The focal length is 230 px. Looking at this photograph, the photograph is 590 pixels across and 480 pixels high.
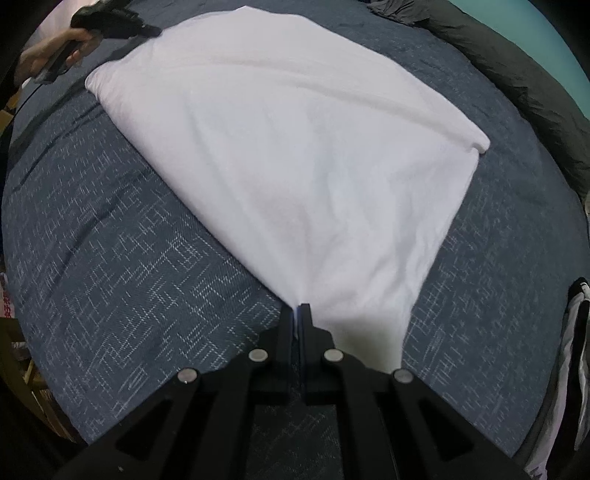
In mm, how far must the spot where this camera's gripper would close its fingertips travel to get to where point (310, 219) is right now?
56

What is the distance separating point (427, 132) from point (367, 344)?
0.674ft

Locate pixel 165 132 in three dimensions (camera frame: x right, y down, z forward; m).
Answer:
(-0.099, -0.090, 0.135)

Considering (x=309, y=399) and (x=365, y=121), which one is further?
(x=365, y=121)

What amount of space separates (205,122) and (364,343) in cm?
18.2

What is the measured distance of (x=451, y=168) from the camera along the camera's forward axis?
0.18 m

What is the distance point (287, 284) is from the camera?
0.12 m

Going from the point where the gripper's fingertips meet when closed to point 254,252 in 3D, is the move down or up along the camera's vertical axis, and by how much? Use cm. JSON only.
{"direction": "up", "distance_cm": 3.6}

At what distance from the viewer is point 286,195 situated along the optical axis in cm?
13.2

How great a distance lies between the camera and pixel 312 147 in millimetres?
145

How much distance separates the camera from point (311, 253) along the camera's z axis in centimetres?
12.9

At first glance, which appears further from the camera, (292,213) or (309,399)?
(292,213)

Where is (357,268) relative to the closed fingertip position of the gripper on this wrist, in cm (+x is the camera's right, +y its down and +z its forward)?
(3.4, -2.7, 0.1)

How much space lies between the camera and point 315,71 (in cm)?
17.8

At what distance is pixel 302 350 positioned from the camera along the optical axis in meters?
0.08

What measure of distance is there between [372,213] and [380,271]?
0.125 ft

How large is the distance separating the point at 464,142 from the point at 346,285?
23.5cm

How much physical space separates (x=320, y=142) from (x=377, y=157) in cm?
4.6

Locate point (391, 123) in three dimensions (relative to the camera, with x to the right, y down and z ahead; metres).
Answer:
(0.088, -0.120, 0.175)

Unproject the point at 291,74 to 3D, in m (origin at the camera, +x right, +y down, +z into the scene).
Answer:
(-0.005, -0.171, 0.172)

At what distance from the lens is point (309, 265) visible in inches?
5.06

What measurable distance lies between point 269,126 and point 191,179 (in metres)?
0.07

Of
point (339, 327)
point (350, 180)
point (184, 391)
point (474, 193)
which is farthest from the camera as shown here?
point (474, 193)

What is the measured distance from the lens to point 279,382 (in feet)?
0.22

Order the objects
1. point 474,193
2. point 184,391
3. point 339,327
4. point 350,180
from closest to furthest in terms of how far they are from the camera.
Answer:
point 184,391
point 339,327
point 350,180
point 474,193

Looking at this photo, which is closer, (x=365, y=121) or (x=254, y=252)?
(x=254, y=252)

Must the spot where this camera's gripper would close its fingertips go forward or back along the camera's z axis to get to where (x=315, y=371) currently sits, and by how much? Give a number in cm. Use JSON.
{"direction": "back", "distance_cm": 5.6}
